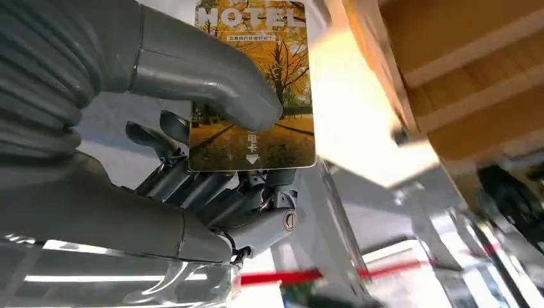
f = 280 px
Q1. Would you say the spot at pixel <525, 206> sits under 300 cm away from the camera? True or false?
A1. true

